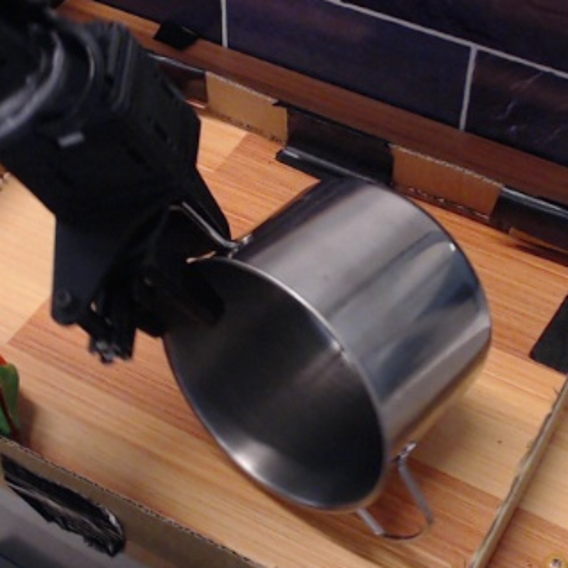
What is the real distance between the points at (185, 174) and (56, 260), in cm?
4.6
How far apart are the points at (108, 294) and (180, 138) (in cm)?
5.3
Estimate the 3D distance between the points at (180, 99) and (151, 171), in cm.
2.5
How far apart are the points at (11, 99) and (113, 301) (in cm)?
6.9
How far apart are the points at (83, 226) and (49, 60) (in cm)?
5.3
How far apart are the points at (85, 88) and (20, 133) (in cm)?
2.2
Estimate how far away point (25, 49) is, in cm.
28.7
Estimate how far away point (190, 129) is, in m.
0.32
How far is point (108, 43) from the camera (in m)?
0.29
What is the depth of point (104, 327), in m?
0.32
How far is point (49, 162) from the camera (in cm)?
30.7
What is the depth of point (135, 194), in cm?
31.7
